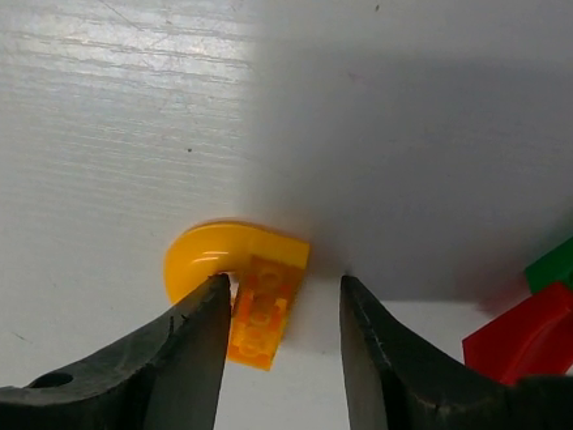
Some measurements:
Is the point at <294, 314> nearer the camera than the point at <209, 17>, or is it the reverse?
the point at <209, 17>
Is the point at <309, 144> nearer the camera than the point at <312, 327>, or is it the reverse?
the point at <309, 144>
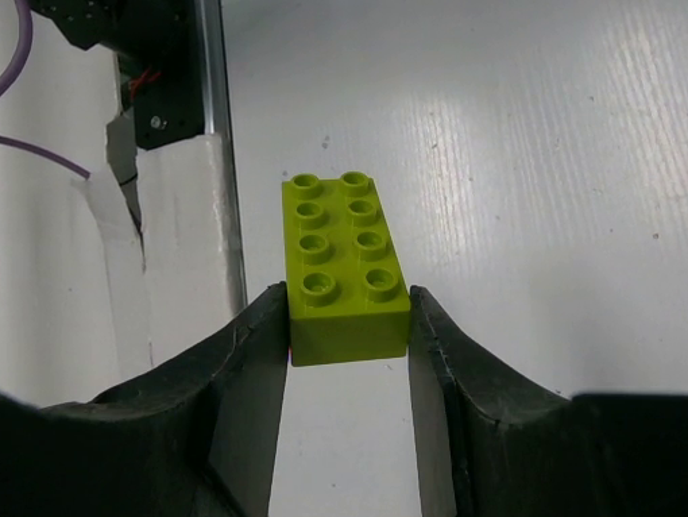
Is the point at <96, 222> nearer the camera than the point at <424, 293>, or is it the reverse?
the point at <424, 293>
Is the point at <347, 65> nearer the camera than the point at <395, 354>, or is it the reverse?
the point at <395, 354>
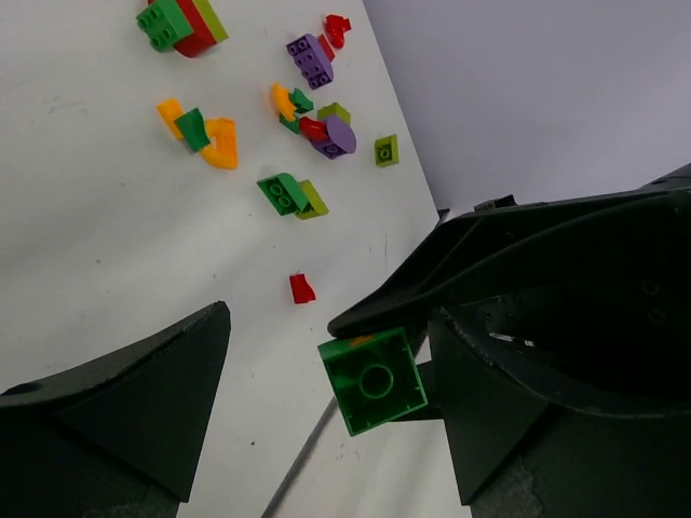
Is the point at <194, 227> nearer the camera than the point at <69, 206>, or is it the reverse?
the point at <69, 206>
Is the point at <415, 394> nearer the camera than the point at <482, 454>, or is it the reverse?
the point at <482, 454>
